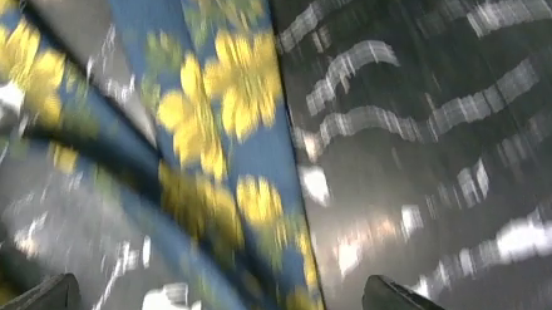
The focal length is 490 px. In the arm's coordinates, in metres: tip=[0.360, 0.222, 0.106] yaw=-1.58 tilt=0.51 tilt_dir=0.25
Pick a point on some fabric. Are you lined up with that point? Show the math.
Fabric: at (213, 195)
Spot straight below the gripper: (249, 190)
Offset right in the picture ≈ -0.018 m
Offset up in the picture ≈ -0.004 m
Picture right, in the arm's axes = (cos(yaw), sin(yaw)) = (cos(-1.58), sin(-1.58)) = (-0.009, -1.000)
Picture up, in the arm's axes = (-sin(yaw), cos(yaw)) = (1.000, -0.009)
Move = offset right × picture right + offset up × picture up = -0.018 × (-0.009, -1.000) + (-0.004) × (1.000, -0.009) = (-0.004, 0.018) m
Target = tip + move = (0.360, 0.222) + (-0.004, 0.018) = (0.356, 0.240) m
Distance to move = √((-0.004)² + 0.018²) = 0.018 m
Lined up (within 0.02 m)? 0.018 < 0.02, so yes
